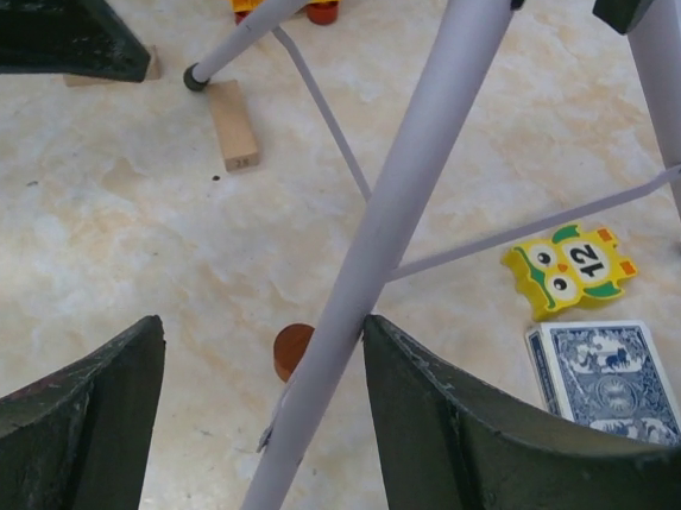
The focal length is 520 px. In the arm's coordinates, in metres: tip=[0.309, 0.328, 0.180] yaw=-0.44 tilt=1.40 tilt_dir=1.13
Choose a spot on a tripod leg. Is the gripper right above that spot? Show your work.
Tripod leg: at (478, 12)
Where the gripper would land: (264, 439)
Offset right in the image ≈ 0.050 m
Offset up in the image ≈ 0.051 m
Image right, in the arm's axes = (cos(yaw), sin(yaw)) = (cos(-0.44), sin(-0.44)) = (0.905, -0.426)
Image up, in the arm's axes = (-sin(yaw), cos(yaw)) = (0.426, 0.905)
Move = offset right × image right + offset up × image up = 0.050 × (0.905, -0.426) + 0.051 × (0.426, 0.905) = (0.067, 0.025) m
Goal = tip + move = (0.309, 0.328) + (0.067, 0.025) = (0.376, 0.353) m
Length of the move = √(0.067² + 0.025²) = 0.072 m
Lined up (within 0.02 m)? 0.072 ≥ 0.02, so no
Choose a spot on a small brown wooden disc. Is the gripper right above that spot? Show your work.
Small brown wooden disc: at (292, 339)
Where the gripper would land: (264, 439)
Offset right in the image ≈ 0.016 m
Offset up in the image ≈ 0.047 m
Image right, in the arm's axes = (cos(yaw), sin(yaw)) = (cos(-0.44), sin(-0.44)) = (0.905, -0.426)
Image up, in the arm's axes = (-sin(yaw), cos(yaw)) = (0.426, 0.905)
Move = offset right × image right + offset up × image up = 0.016 × (0.905, -0.426) + 0.047 × (0.426, 0.905) = (0.035, 0.036) m
Goal = tip + move = (0.309, 0.328) + (0.035, 0.036) = (0.344, 0.364) m
Length of the move = √(0.035² + 0.036²) = 0.050 m
Lined up (within 0.02 m)? 0.050 ≥ 0.02, so no
